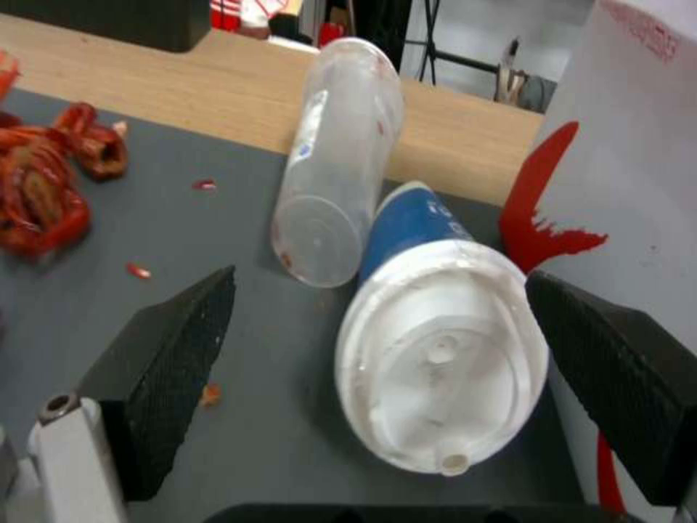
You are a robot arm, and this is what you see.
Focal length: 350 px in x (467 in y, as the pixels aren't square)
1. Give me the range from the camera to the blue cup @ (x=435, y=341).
Approximately 13.4 centimeters.
